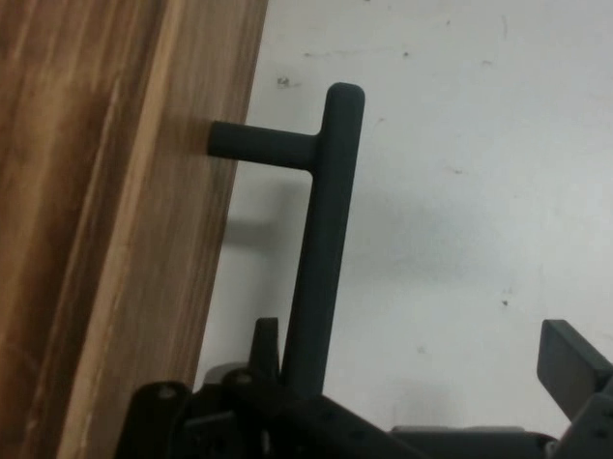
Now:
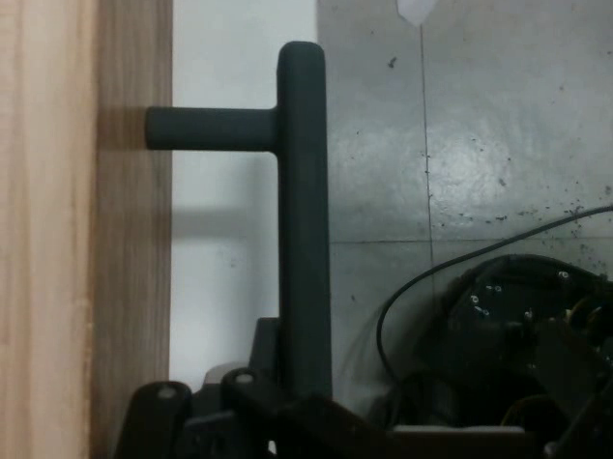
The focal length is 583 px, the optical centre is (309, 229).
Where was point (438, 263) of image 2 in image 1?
out of view
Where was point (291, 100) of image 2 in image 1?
moved
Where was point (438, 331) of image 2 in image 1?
out of view
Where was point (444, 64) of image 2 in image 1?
out of view
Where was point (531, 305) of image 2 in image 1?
out of view
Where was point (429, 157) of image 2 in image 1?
out of view
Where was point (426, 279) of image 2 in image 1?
out of view
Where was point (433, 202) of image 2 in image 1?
out of view
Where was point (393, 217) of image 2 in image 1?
out of view
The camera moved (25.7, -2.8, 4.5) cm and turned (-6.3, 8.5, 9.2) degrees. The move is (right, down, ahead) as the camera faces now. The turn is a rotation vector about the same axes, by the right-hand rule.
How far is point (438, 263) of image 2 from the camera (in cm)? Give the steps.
Match in image 1: out of view, so can't triangulate
Depth by eye ≈ 83.2 cm
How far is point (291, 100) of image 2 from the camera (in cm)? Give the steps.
Match in image 1: it moved, so can't triangulate
Depth by eye ≈ 15.1 cm
